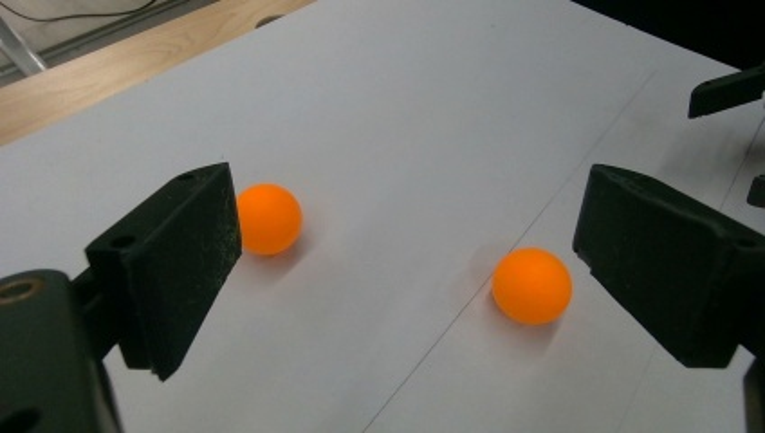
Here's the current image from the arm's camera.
Teleop here, how wide is the orange ball seen at (x=533, y=280) so I can set the jaws? 3.8 cm
Guess how far the orange ball seen at (x=533, y=280) is from the lens. 19.2 cm
